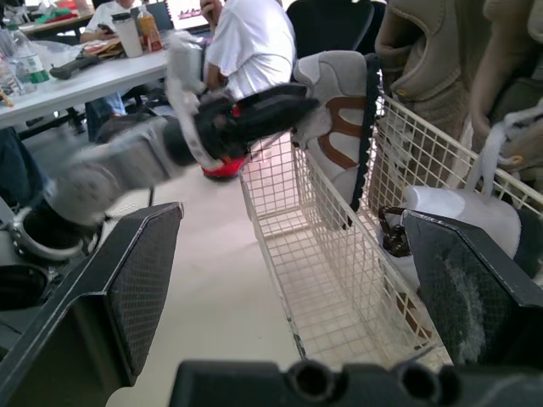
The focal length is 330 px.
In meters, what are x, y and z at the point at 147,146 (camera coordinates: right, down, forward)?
(-0.107, -0.047, 0.289)

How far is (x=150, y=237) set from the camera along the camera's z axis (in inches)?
2.96

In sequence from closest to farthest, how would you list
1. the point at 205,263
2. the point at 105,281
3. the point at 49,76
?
the point at 105,281, the point at 205,263, the point at 49,76

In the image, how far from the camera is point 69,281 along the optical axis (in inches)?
2.40

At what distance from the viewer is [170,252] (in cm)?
9.5

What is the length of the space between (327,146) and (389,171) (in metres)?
0.067

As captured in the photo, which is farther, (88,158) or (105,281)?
(88,158)

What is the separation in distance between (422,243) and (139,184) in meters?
0.266

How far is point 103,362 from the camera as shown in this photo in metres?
0.063

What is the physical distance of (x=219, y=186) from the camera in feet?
1.697

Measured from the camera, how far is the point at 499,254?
6.7 cm

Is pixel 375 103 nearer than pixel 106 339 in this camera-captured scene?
No

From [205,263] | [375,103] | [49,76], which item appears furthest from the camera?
[49,76]

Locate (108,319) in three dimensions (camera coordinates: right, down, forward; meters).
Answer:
(-0.030, 0.022, 0.062)

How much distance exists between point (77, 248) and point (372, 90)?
31.6 centimetres

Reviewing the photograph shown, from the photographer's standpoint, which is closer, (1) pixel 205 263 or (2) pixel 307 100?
(2) pixel 307 100

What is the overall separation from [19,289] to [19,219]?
0.067 m

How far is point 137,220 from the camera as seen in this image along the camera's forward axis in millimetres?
76

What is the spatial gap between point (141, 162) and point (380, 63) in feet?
0.714

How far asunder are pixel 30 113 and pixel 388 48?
3.139 feet

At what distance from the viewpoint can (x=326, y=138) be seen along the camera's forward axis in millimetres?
301

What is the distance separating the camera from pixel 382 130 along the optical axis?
29.6 cm

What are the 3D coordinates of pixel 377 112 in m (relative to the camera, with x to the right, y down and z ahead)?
(0.093, -0.077, 0.287)
